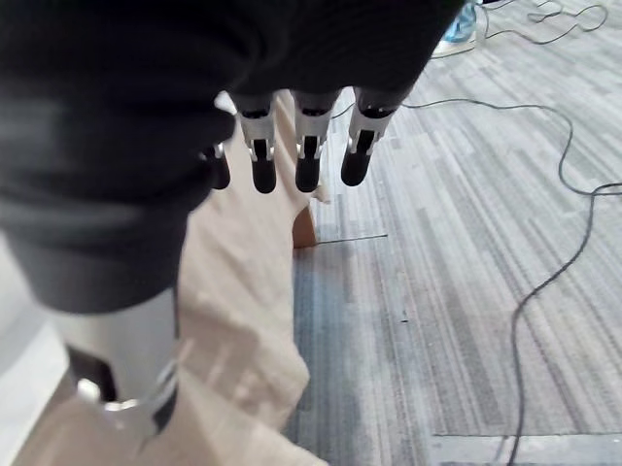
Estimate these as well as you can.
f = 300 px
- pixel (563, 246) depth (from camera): 64.4 centimeters
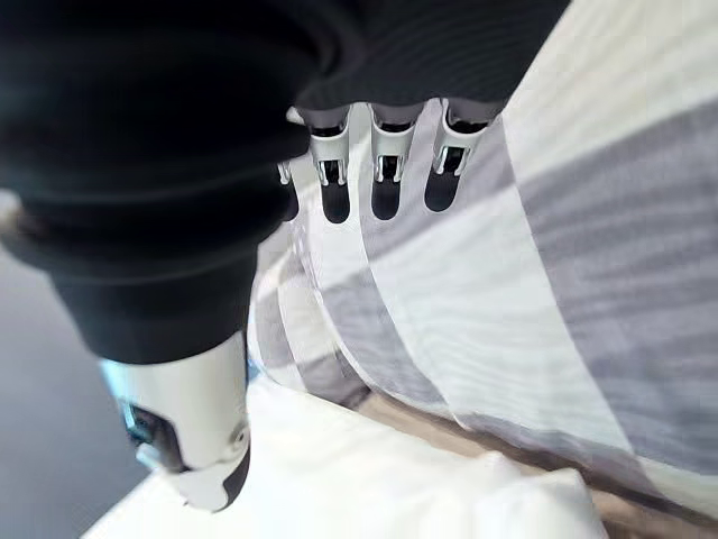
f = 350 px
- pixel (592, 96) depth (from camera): 17.3 centimeters
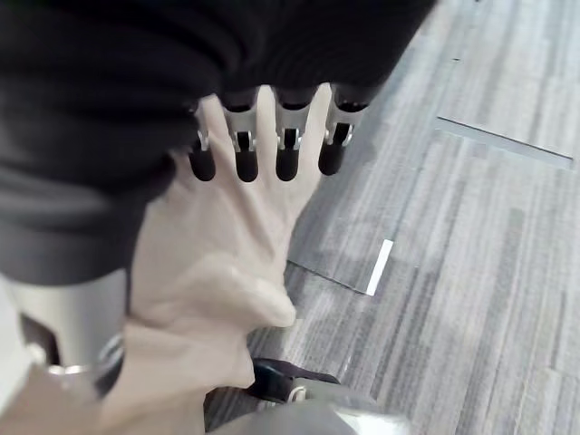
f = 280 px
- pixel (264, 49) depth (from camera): 6.6 centimeters
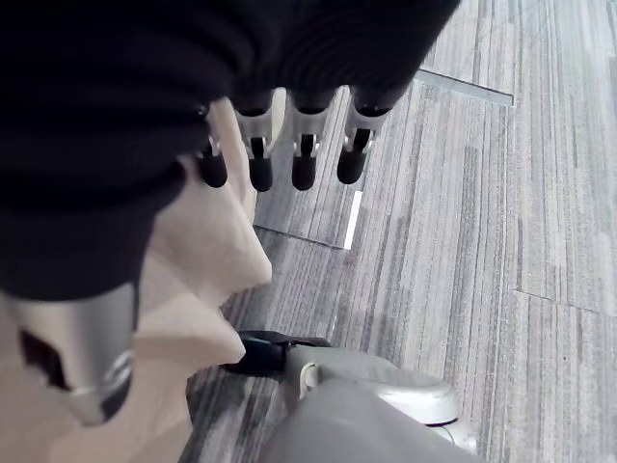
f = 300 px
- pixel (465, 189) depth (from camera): 63.2 centimeters
